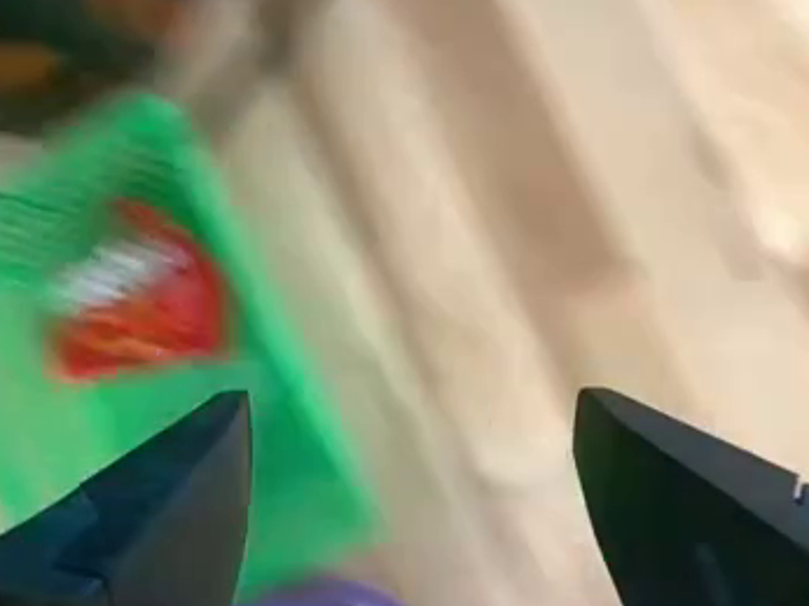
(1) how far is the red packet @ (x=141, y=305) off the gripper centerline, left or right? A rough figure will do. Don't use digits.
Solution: Four inches left.
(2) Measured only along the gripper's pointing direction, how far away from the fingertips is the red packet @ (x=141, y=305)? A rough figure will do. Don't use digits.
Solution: Six inches.
